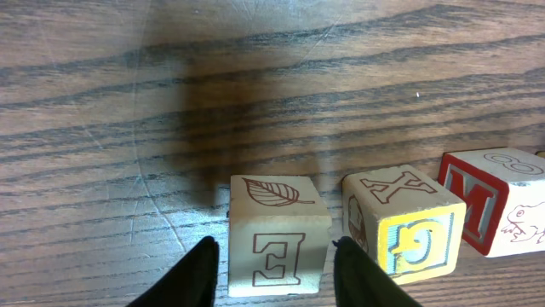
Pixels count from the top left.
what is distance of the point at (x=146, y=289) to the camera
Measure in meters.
About 0.119 m from the camera.

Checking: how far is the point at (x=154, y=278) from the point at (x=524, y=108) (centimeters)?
17.0 cm

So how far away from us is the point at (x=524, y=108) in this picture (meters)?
Looks like 0.112 m.

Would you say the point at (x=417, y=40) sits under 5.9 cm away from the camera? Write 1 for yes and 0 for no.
0

